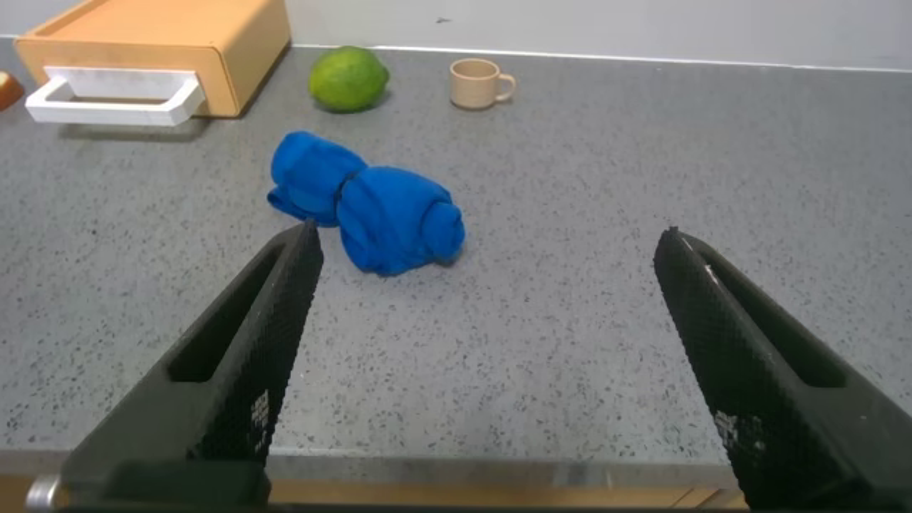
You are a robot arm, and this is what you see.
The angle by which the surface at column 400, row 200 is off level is 22 degrees.
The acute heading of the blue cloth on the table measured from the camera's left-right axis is 33 degrees.
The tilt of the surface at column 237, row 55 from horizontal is 89 degrees.
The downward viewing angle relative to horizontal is 45 degrees.
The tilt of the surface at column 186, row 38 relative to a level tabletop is 2 degrees.
